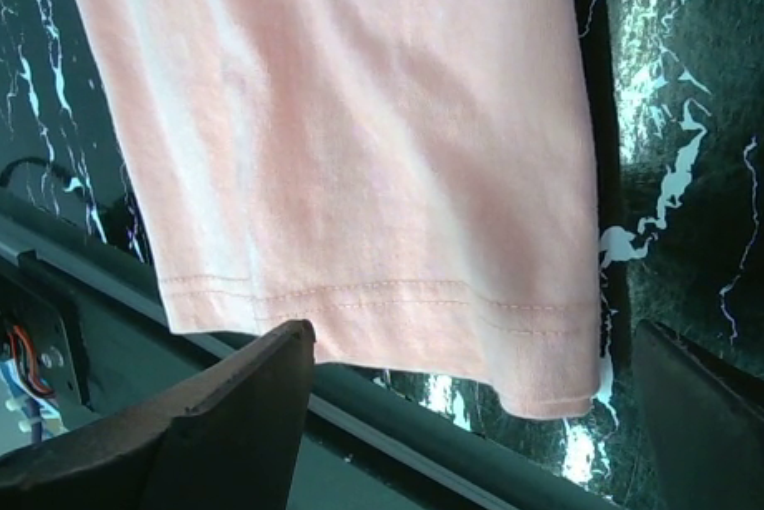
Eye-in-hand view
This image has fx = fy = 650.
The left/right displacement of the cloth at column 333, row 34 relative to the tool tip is 39mm to the left.
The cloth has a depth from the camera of 185mm.
